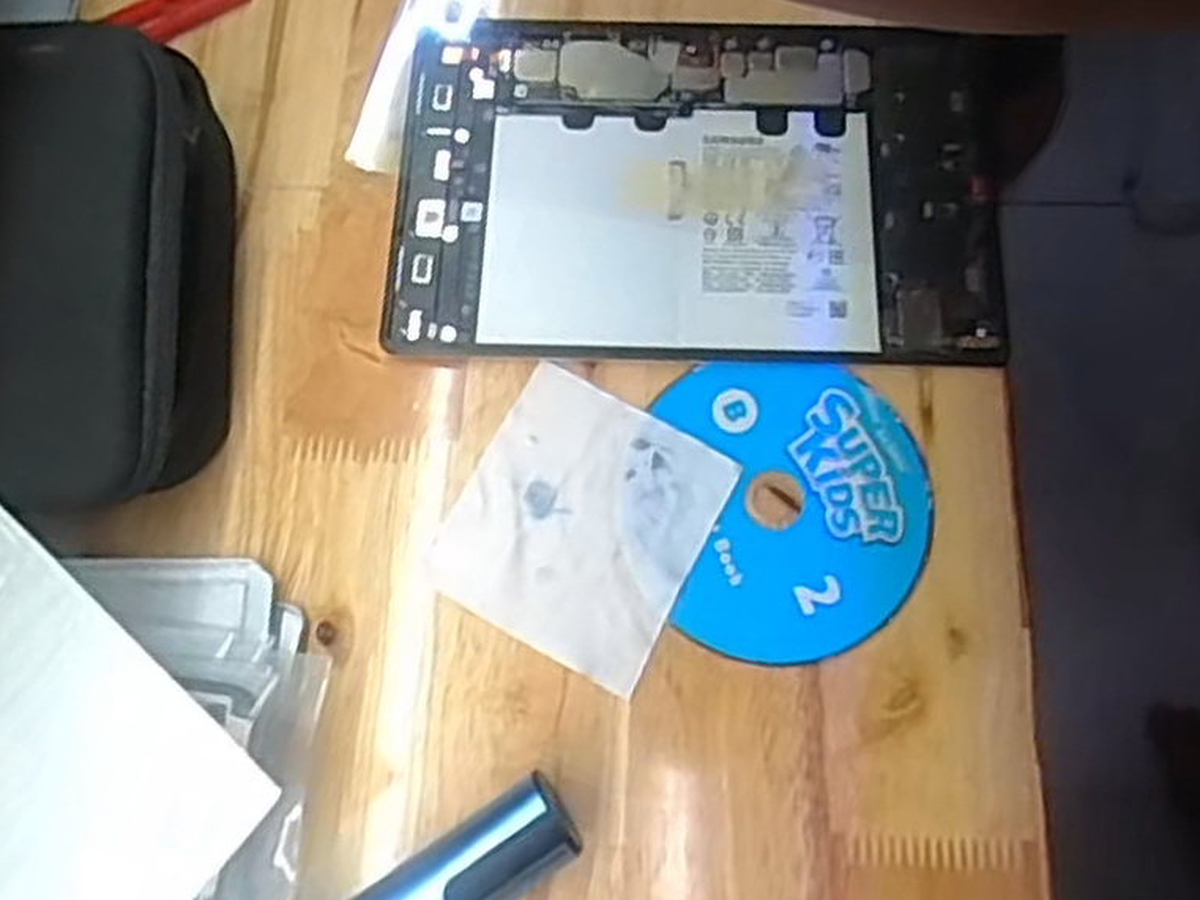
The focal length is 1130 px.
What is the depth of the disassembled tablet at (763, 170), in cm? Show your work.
Endpoints: (403, 110), (1053, 119)
Actual size ≈ 27.5 cm
Apparent size = √((1053 - 403)² + (119 - 110)²) = 650 px
Distance from the camera = focal length · actual size / apparent size = 1130 · 27.5 / 650 = 47.8 cm
